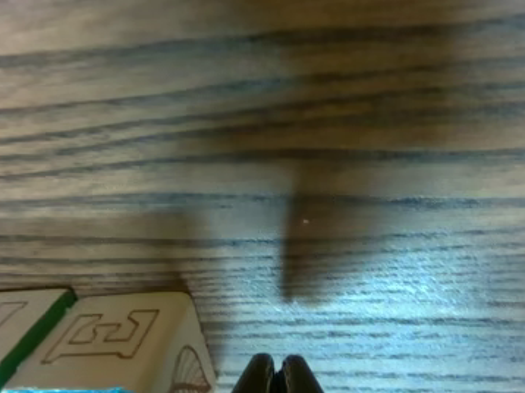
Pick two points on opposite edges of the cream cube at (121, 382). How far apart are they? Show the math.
Physical size ≈ 4.4 cm
Endpoints: (6, 385), (213, 380)
Size in pixels = √((213 - 6)² + (385 - 380)²) = 207 px
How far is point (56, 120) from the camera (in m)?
0.097
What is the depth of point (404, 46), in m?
0.081
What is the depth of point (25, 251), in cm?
11.4
